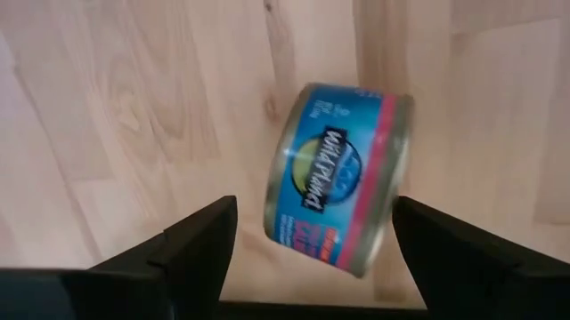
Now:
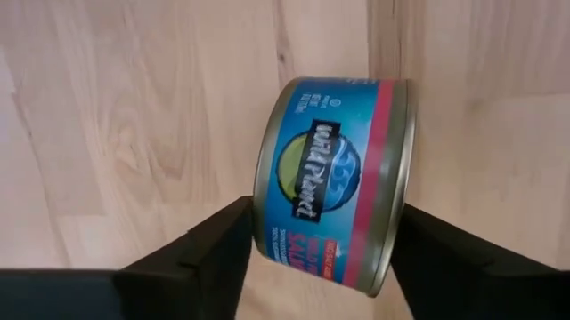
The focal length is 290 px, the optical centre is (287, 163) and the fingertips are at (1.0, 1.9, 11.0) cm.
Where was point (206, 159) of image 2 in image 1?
[204, 117]
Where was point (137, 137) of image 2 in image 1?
[137, 99]
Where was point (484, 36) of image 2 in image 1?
out of view
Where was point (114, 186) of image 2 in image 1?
[120, 149]
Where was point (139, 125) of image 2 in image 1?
[137, 87]
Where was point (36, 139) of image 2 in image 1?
[42, 109]
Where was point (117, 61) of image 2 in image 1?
[109, 25]
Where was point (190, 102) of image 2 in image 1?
[183, 61]
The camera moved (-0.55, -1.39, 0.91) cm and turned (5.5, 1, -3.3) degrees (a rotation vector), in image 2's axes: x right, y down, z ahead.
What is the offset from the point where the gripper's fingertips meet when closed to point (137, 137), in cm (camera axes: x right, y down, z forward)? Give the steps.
In image 1: (137, 99)
Lens distortion: small
Without the rotation = (137, 99) rotated by (-5.5, -1, 3.3) degrees = (136, 119)
Disparity in y = 119 - 137 = -18 px
Pixels from centre = 119 - 163 = -44 px
Depth = (focal length * move down - pixels from centre * move ahead) / disparity = (290 * (-1.39) - (-44) * 0.91) / (-18) = (-403.1 - (-40.04)) / (-18) = -363.06 / (-18) = 20.2 cm
Right of the camera = (x - centre x) * depth / focal length = (137 - 287) * 20.2 / 290 = -10.4 cm
Down from the camera = (y - centre y) * depth / focal length = (137 - 163) * 20.2 / 290 = -1.8 cm
From the fingertips = (right, down, depth) - fingertips = (-10.4, -1.8, 20.2) - (1.0, 1.9, 11.0) = (-11.4, -3.7, 9.2) cm
Would the fingertips close on that exact spot? no
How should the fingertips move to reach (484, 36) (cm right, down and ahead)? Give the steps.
In image 1: out of view, so can't triangulate
Estimated depth ~ 13.8 cm
Right of the camera ~ 9.5 cm
Down from the camera ~ -6.2 cm
From the fingertips = (right, down, depth) - fingertips = (9.5, -6.2, 13.8) - (1.0, 1.9, 11.0) = (8.5, -8.1, 2.8) cm
Would the fingertips close on that exact spot? no
